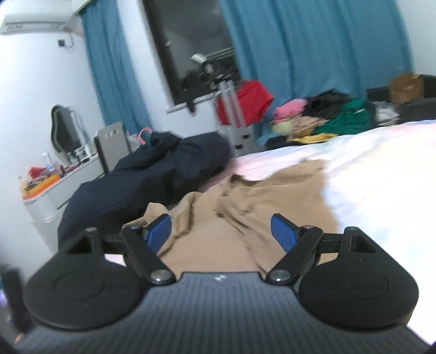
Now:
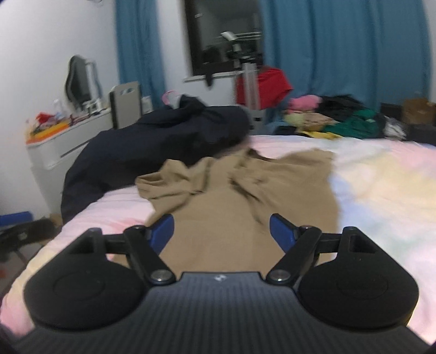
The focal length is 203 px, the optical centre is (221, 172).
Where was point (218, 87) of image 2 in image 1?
[201, 112]
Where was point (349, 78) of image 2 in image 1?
[329, 73]
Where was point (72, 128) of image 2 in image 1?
[64, 179]
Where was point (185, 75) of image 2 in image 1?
[167, 106]
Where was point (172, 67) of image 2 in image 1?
[153, 101]
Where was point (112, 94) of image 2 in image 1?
[97, 139]
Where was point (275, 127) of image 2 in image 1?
[266, 141]
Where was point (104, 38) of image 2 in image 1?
[82, 83]
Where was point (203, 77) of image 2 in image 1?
[185, 104]
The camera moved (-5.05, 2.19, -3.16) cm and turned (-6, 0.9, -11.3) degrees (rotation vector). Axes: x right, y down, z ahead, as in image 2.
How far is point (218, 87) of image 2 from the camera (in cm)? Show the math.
In image 1: (201, 112)
Lens distortion: too large to triangulate
Estimated depth ~ 189.8 cm
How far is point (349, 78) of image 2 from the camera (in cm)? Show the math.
In image 1: (329, 73)
Lens distortion: too large to triangulate
Estimated depth ~ 128.7 cm
